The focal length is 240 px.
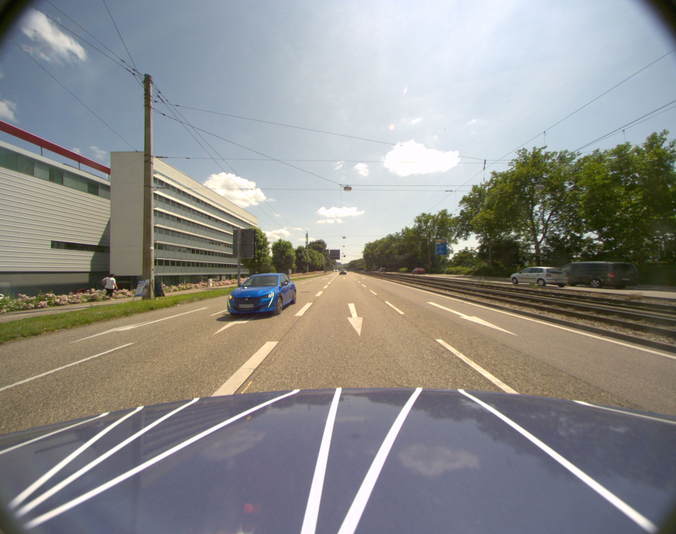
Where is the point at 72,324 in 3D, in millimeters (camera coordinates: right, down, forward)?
(-8488, 1730, 7547)

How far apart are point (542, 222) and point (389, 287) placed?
2980cm

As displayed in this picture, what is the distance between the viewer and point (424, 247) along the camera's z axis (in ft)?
215

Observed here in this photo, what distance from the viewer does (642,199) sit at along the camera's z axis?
21009mm

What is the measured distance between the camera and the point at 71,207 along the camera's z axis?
48.4 metres

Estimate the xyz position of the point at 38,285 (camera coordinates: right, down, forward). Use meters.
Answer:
(-55.00, 2.84, 43.42)

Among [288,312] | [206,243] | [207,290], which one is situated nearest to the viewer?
[288,312]

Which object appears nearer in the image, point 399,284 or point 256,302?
point 256,302

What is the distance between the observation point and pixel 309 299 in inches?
524

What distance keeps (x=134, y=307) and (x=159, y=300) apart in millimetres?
1795

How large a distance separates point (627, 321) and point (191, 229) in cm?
7139

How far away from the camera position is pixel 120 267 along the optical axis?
4718cm

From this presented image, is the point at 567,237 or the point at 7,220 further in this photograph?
the point at 7,220

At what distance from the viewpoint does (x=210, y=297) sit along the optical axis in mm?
14601

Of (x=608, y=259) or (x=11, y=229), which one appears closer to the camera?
(x=608, y=259)

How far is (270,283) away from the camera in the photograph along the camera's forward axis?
1074cm

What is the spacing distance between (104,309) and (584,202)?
116 ft

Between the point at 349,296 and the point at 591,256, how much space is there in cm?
3107

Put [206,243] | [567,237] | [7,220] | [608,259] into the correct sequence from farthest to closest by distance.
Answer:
[206,243]
[7,220]
[567,237]
[608,259]

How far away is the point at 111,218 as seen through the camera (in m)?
56.7

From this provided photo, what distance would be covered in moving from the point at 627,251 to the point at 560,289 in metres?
12.9

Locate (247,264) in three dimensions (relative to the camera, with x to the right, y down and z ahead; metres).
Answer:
(-13.61, -0.72, 35.08)

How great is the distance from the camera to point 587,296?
12.2 meters
